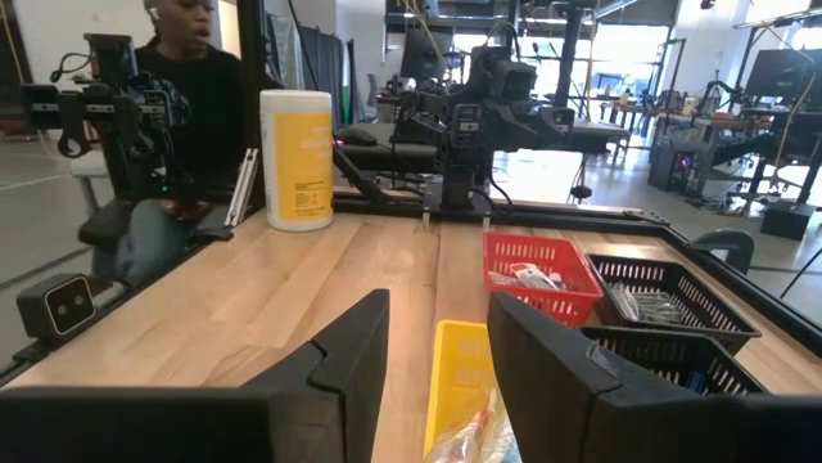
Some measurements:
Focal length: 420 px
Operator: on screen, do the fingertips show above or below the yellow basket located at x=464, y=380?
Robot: Above
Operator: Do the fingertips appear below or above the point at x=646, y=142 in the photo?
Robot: Below
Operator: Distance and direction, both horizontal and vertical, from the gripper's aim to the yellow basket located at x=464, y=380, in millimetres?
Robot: Right: 35 millimetres, down: 176 millimetres
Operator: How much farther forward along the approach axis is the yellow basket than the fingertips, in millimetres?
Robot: Approximately 180 millimetres
